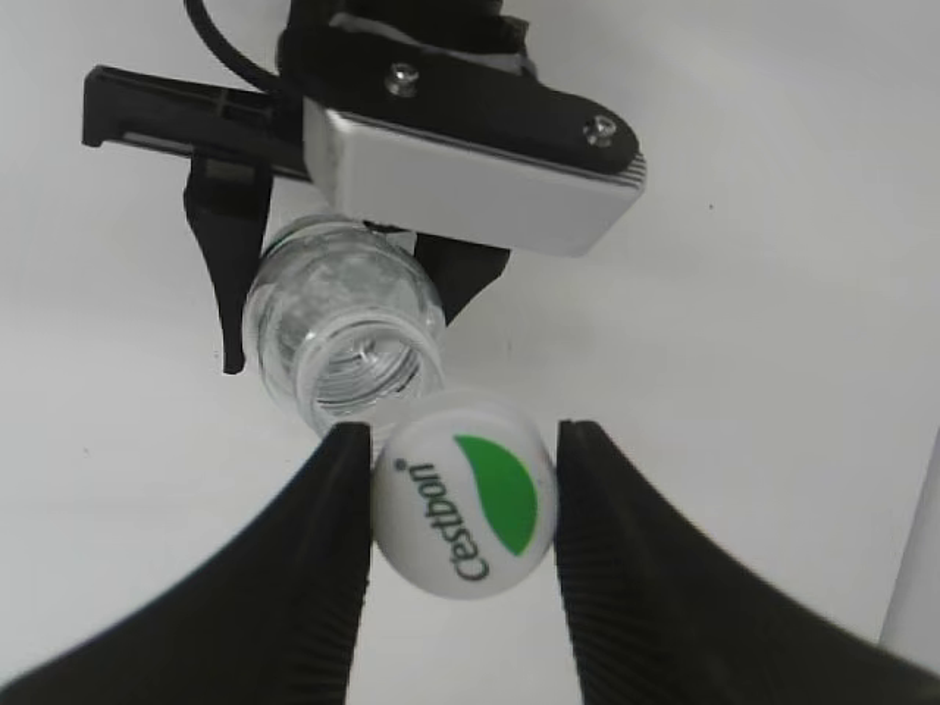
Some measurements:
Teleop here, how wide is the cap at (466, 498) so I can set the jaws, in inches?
1.1 in
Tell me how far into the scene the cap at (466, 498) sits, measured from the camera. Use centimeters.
10.4 cm
